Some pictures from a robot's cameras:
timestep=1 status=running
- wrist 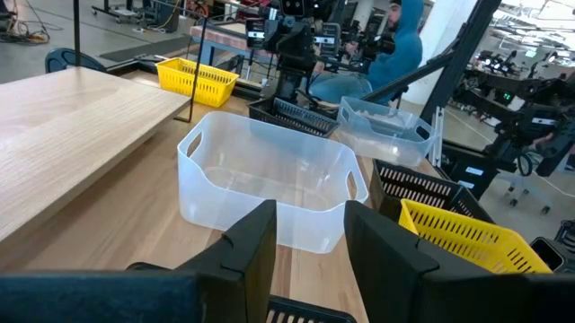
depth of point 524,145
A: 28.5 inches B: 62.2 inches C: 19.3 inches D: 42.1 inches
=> A
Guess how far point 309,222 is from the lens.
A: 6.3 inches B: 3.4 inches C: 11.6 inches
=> C
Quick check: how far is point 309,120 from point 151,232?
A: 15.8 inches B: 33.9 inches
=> A
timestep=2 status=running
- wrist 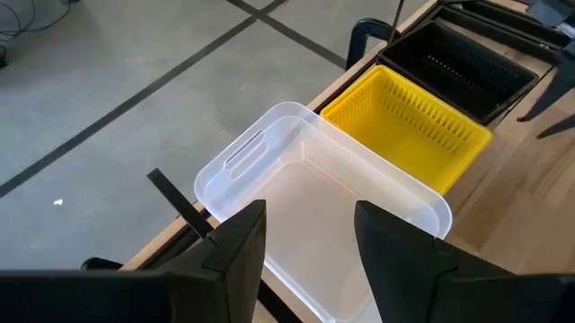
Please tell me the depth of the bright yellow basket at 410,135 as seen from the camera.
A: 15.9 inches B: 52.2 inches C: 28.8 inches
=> A
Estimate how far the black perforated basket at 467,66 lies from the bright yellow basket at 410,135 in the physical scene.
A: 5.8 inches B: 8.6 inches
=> A
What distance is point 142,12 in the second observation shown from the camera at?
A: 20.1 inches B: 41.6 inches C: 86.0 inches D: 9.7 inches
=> C
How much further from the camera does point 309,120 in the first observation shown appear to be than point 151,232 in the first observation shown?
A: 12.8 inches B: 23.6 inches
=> A
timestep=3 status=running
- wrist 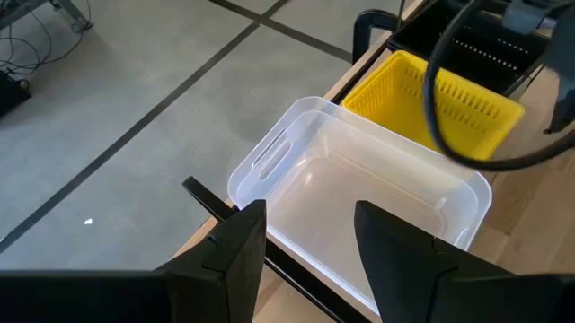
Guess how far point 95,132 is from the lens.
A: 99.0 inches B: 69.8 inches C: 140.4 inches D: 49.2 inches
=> B
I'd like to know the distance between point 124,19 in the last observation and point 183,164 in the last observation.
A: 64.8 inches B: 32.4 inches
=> A
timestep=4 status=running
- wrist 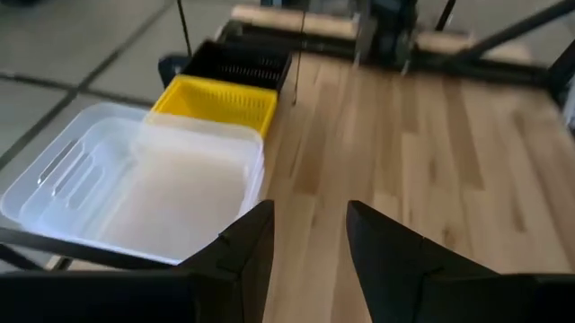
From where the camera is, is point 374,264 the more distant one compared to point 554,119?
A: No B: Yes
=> A
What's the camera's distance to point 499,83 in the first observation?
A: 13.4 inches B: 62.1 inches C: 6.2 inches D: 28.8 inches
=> D
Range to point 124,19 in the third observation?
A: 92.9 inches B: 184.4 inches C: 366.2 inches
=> A
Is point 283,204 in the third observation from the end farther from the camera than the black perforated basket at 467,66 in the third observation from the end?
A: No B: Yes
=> A
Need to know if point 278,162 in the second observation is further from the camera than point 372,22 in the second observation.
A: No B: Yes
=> A
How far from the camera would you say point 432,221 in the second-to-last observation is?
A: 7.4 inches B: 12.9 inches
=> B
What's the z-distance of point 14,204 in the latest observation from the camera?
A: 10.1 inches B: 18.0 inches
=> A
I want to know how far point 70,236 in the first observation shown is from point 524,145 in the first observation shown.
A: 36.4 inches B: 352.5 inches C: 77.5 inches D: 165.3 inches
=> A
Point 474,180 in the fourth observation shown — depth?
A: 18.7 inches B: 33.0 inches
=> A
